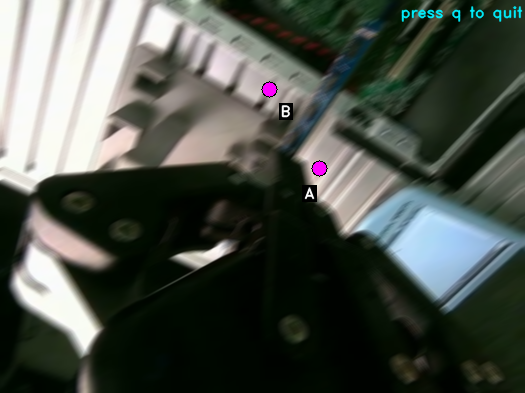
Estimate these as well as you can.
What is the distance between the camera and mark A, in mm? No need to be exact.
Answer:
436
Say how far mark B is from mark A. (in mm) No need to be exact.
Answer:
122
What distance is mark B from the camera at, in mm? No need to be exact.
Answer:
388
